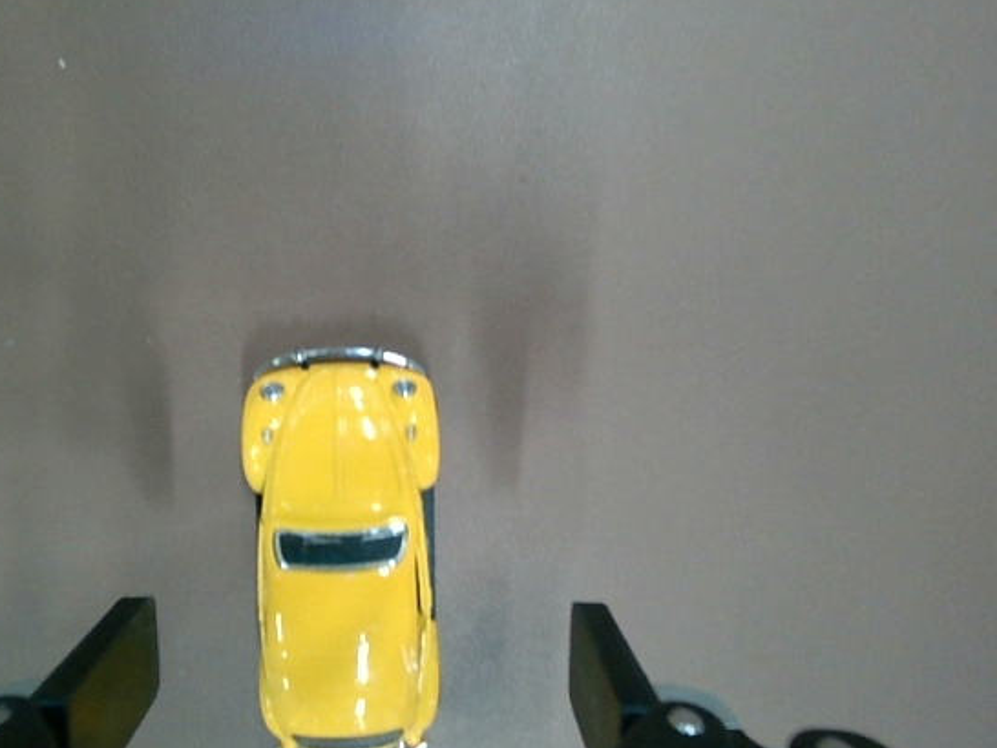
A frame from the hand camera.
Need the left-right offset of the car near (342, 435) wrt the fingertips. Left by 0.006 m.
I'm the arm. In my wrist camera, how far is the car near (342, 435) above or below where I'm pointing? Up by 0.042 m.
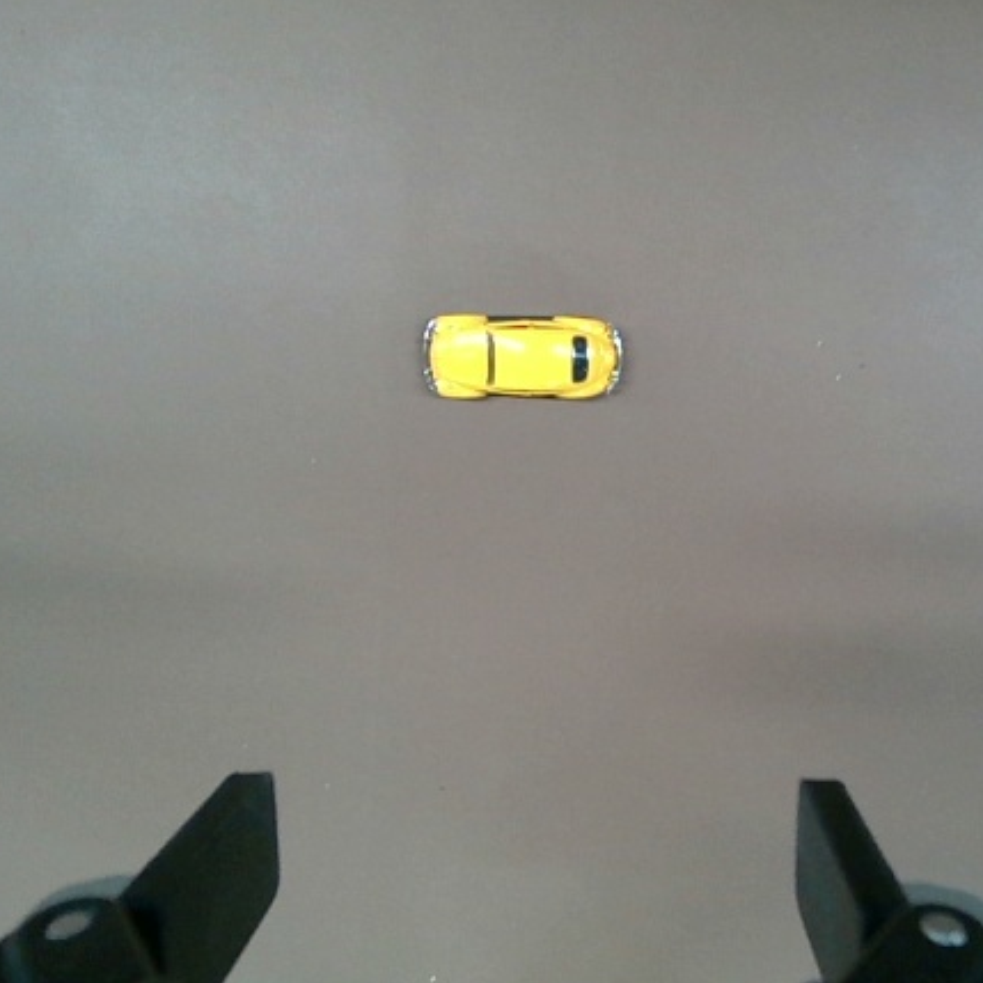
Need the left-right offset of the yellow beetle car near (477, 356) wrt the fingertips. Left by 0.057 m.
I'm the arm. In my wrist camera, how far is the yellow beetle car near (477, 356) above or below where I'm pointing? Up by 0.087 m.
